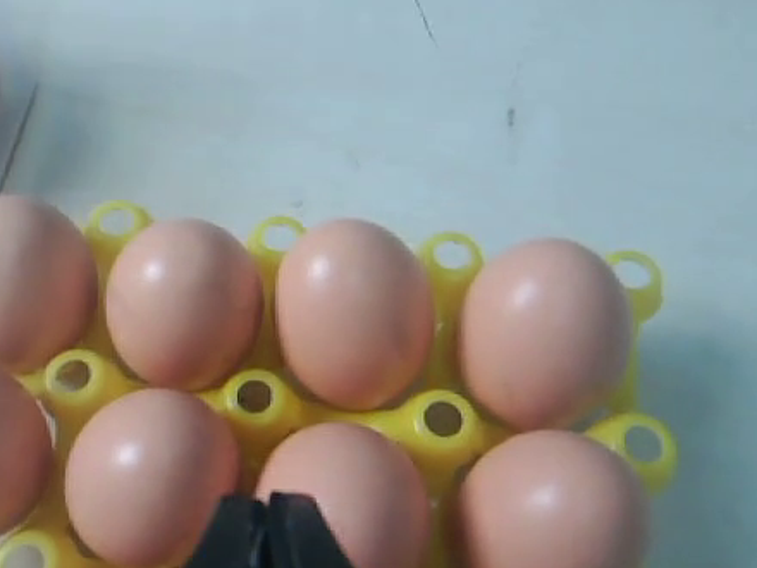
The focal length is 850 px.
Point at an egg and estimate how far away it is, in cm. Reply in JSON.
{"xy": [353, 295], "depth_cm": 20.2}
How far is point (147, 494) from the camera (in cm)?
18.8
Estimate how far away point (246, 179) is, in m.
0.300
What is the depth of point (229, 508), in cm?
11.0
